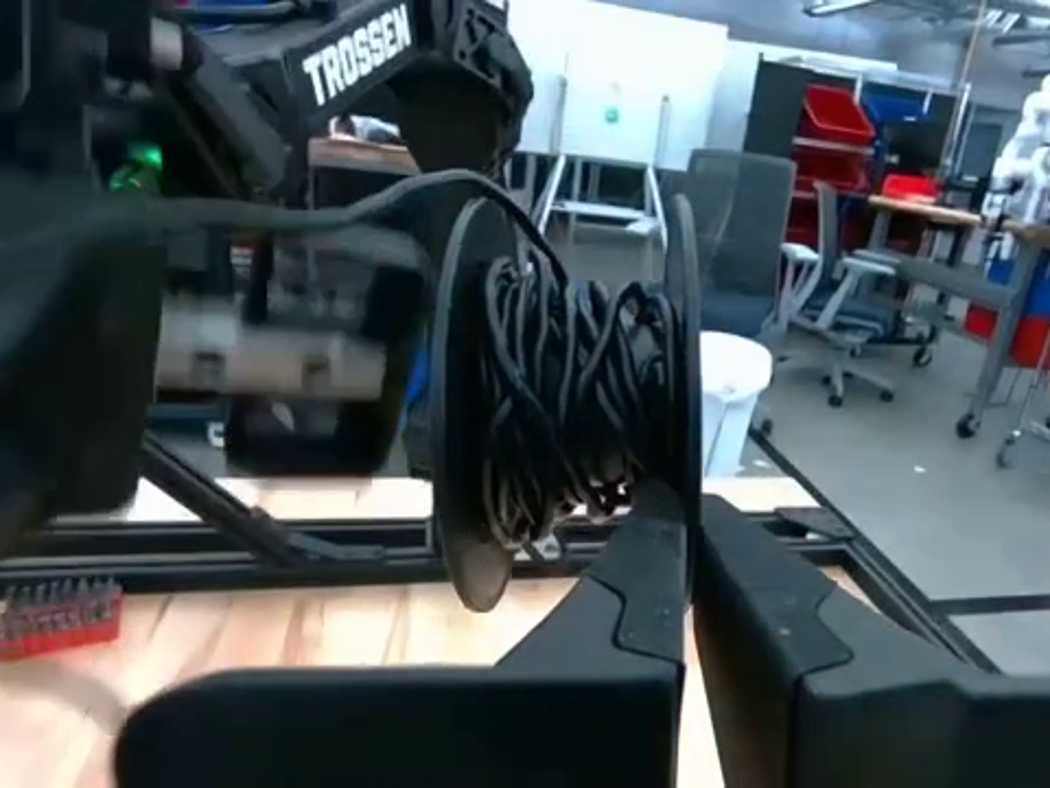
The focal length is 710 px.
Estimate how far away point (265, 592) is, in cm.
55.3
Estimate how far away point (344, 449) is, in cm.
16.3
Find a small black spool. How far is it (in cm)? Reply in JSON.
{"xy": [464, 408], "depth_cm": 11.6}
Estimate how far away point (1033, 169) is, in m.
2.961
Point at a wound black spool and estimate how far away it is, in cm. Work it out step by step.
Location: (565, 360)
Endpoints: (432, 406), (699, 400)
Span in the image = sqrt((699 - 432)^2 + (406 - 400)^2) = 267 px
Real span: about 4.1 cm
Distance from the camera = focal length * real span / span in the image = 710 * 4.1 / 267 = 10.9 cm
